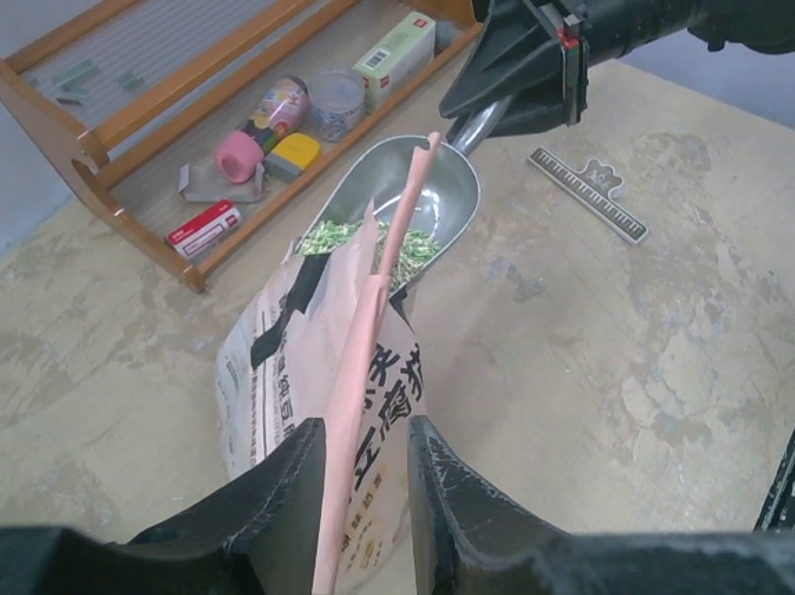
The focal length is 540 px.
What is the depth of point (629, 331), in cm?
48.5
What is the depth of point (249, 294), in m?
0.51
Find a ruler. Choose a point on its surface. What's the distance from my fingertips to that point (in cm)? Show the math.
Where the fingertips would meet: pixel (364, 427), depth ~ 14.8 cm
Ruler: pixel (592, 186), depth ~ 55.2 cm
Forward = object depth - fingertip depth = 55.2 - 14.8 = 40.4 cm
Right of the fingertips ~ 21.1 cm
Down from the fingertips ~ -18.0 cm
Straight-line distance = sqrt(forward**2 + right**2 + down**2) = sqrt(40.4**2 + 21.1**2 + (-18.0)**2) = 49.0 cm
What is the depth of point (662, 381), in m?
0.46
